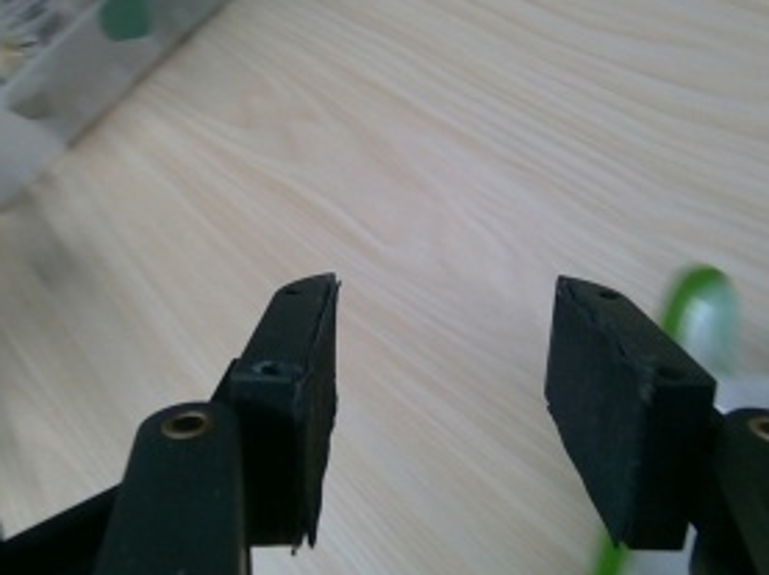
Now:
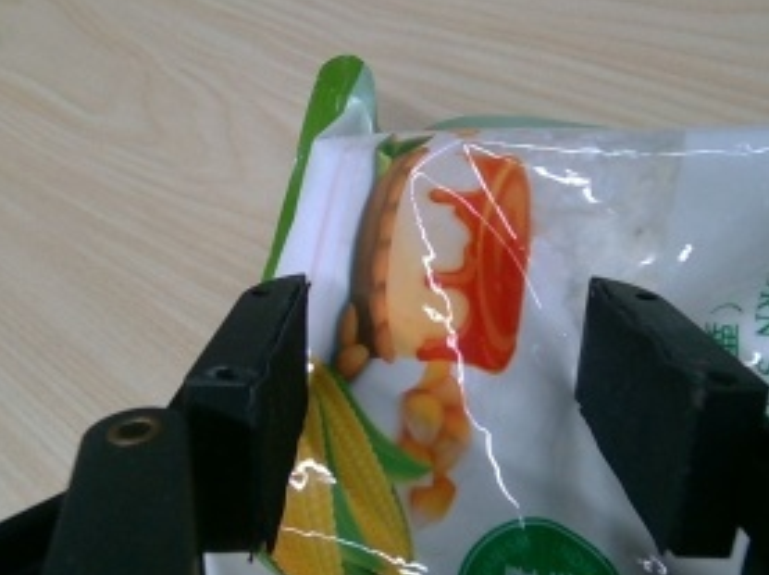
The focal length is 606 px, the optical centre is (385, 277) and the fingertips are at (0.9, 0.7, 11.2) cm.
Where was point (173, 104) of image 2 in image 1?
[465, 249]
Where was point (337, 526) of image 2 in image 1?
out of view
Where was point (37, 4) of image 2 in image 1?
[332, 125]
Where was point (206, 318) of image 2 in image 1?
[504, 477]
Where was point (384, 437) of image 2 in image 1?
out of view
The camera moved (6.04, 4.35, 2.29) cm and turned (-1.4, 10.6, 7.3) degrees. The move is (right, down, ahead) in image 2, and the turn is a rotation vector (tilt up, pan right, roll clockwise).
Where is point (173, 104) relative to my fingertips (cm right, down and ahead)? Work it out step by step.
In image 1: (465, 249)
Lens distortion: small
Without the rotation = (465, 249) rotated by (1.4, -10.6, -7.3) degrees = (348, 232)
Disparity in x = 348 - 173 = 175 px
Pixels from centre = 348 - 385 = -37 px
Depth = (focal length × move right - pixels from centre × move ahead) / disparity = (606 × 6.04 - (-37) × 2.29) / 175 = (3660.24 - (-84.73)) / 175 = 3744.97 / 175 = 21.4 cm
Right of the camera = (x - centre x) × depth / focal length = (173 - 385) × 21.4 / 606 = -7.5 cm
Down from the camera = (y - centre y) × depth / focal length = (104 - 277) × 21.4 / 606 = -6.1 cm
Offset = (right, down, depth) - fingertips = (-7.5, -6.1, 21.4) - (0.9, 0.7, 11.2) = (-8.4, -6.8, 10.2) cm
Between the fingers? no
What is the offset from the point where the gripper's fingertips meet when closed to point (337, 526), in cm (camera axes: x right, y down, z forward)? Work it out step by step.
In image 1: out of view, so can't triangulate
Depth by eye ≈ 11.9 cm
Right of the camera = (x - centre x) × depth / focal length = (337 - 385) × 11.9 / 606 = -0.9 cm
Down from the camera = (y - centre y) × depth / focal length = (526 - 277) × 11.9 / 606 = 4.9 cm
Offset = (right, down, depth) - fingertips = (-0.9, 4.9, 11.9) - (0.9, 0.7, 11.2) = (-1.8, 4.2, 0.7) cm
Between the fingers? no
